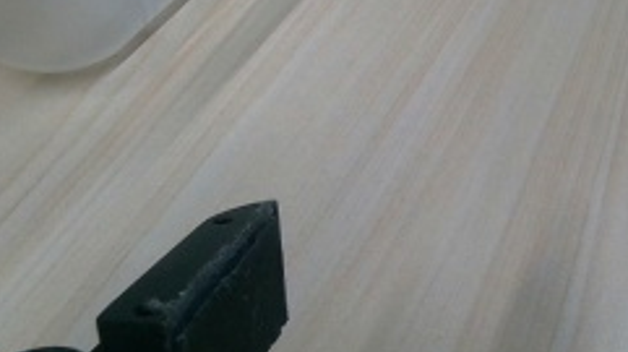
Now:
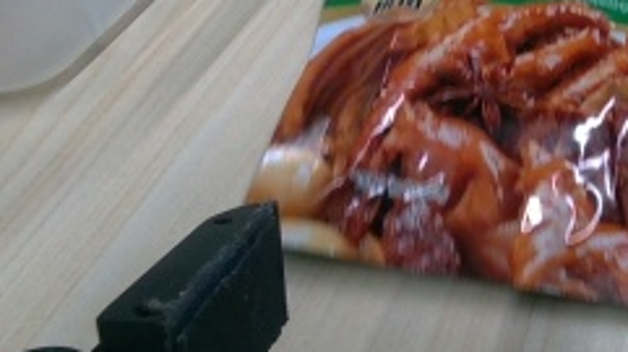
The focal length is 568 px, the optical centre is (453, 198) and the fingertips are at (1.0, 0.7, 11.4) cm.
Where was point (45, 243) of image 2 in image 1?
[96, 218]
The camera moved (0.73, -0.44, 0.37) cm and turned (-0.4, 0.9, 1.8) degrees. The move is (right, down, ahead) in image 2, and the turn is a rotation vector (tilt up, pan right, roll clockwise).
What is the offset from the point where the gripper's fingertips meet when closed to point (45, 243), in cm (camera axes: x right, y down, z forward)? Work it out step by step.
Match in image 1: (96, 218)
Lens distortion: small
With the camera's turn undone = (96, 218) rotated by (0.4, -0.9, -1.8) degrees = (84, 226)
Shift in x = 84 − 45 = 39 px
Pixels from centre = 84 − 453 = -369 px
Depth = (focal length × move right − pixels from centre × move ahead) / shift = (568 × 0.73 − (-369) × 0.37) / 39 = (414.64 − (-136.53)) / 39 = 551.17 / 39 = 14.1 cm
Right of the camera = (x − centre x) × depth / focal length = (45 − 453) × 14.1 / 568 = -10.1 cm
Down from the camera = (y − centre y) × depth / focal length = (243 − 198) × 14.1 / 568 = 1.1 cm
From the fingertips = (right, down, depth) − fingertips = (-10.1, 1.1, 14.1) − (1.0, 0.7, 11.4) = (-11.1, 0.4, 2.7) cm
Would closing now pinch that exact spot? no
